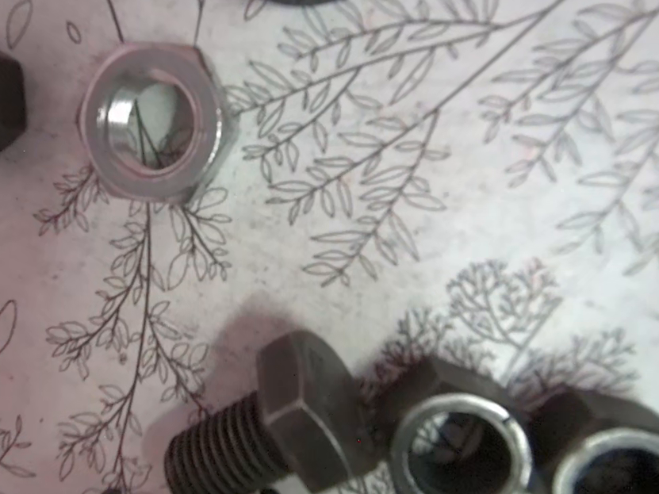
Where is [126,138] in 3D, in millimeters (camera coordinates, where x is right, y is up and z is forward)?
(-35, 17, 85)

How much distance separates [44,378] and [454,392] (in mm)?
73

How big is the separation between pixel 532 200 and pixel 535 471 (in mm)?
38

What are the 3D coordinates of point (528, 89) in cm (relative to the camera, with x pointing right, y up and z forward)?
(2.9, 2.3, 9.0)

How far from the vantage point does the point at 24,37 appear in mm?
84

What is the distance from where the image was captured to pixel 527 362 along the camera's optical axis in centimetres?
9.8

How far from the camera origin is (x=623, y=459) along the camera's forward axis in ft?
0.31

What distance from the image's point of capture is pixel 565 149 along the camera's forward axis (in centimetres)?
9.2

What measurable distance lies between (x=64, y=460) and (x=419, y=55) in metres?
0.09

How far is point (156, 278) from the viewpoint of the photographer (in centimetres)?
9.3

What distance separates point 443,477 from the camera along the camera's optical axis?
0.314 feet

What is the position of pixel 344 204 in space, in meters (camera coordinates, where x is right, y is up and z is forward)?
(0.001, 0.007, 0.092)

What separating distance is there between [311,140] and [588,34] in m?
0.04

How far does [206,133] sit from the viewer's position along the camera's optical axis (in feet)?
0.25

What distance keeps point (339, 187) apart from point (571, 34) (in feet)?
0.13

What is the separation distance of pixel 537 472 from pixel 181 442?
0.06 meters

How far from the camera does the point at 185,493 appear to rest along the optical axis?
0.09 m

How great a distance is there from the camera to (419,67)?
0.09m
